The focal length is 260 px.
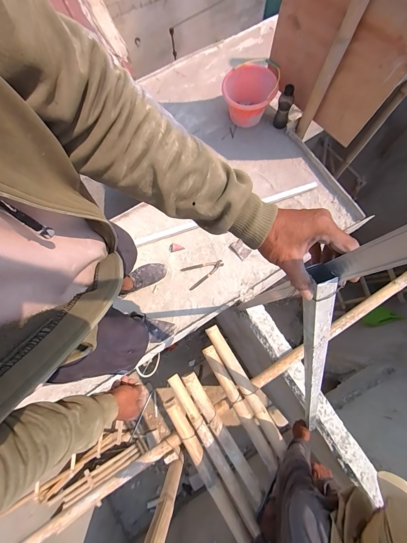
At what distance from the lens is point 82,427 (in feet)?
1.382

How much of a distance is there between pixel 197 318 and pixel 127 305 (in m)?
0.366

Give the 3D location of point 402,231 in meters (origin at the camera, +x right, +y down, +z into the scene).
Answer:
(0.161, -0.032, 0.210)

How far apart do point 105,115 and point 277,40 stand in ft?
4.769

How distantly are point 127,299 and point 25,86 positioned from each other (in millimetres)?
1199

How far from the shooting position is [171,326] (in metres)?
1.272

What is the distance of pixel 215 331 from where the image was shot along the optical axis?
1.230 meters

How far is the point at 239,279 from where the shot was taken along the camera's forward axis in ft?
4.432

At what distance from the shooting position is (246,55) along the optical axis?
162.9cm

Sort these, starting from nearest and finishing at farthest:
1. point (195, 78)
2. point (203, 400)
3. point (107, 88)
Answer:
point (107, 88) < point (203, 400) < point (195, 78)

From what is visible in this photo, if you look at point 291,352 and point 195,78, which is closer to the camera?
point 291,352

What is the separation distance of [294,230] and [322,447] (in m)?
1.491

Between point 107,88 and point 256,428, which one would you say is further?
point 256,428

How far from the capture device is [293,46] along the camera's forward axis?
121.9 centimetres

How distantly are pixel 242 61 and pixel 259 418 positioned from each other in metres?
2.011

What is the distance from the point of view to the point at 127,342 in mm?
775

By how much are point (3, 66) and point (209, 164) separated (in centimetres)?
19.4

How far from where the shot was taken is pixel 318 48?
113.8 cm

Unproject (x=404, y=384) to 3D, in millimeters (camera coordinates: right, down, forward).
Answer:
(1587, 893, 2044)

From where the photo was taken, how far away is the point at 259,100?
1353 millimetres

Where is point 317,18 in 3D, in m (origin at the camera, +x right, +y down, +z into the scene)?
(0.490, -1.085, 1.109)

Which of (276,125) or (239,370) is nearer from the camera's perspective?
(239,370)

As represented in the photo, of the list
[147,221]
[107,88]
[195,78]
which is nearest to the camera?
[107,88]
